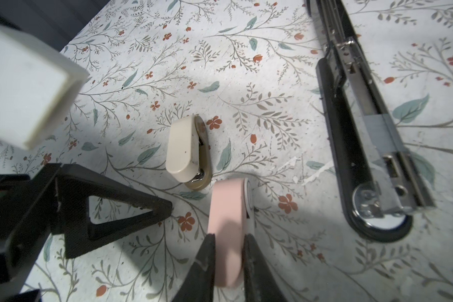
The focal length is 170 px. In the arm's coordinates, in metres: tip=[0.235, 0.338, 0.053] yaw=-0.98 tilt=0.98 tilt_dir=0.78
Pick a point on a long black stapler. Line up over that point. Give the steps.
Long black stapler: pixel (364, 131)
Going straight down, the gripper lands at: (229, 243)
Offset right in the picture: about 0.089 m
Offset up in the picture: about 0.059 m
Picture right, in the arm's axes = (cos(yaw), sin(yaw)) = (cos(-0.98), sin(-0.98)) = (0.557, -0.830)
Picture up, in the arm's axes = (-sin(yaw), cos(yaw)) = (0.830, 0.557)
Move = offset right * picture right + offset up * picture up = 0.089 * (0.557, -0.830) + 0.059 * (0.830, 0.557) = (0.099, -0.041) m
New position = tip + move = (0.235, 0.338) + (0.099, -0.041) = (0.334, 0.297) m
Length of the move = sqrt(0.099^2 + (-0.041)^2) = 0.107 m
Lined up before the move (within 0.02 m)? 0.107 >= 0.02, so no
